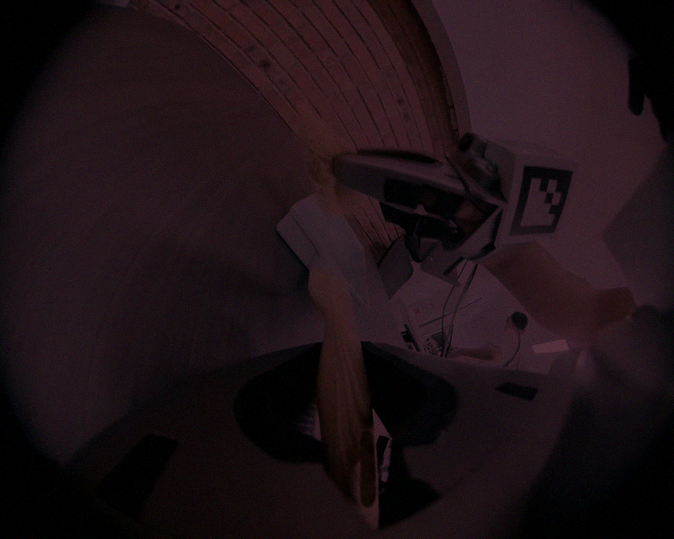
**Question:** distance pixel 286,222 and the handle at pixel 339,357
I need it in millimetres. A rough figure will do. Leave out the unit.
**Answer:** 126

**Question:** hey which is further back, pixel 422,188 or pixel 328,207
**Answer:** pixel 328,207

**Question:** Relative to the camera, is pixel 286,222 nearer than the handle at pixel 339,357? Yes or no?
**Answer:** no

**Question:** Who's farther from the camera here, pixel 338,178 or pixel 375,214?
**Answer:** pixel 375,214

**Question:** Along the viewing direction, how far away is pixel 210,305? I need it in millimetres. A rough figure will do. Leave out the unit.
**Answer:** 72

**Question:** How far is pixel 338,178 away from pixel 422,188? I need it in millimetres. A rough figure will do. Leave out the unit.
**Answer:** 70

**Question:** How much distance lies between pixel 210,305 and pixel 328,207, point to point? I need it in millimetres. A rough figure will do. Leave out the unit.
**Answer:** 128

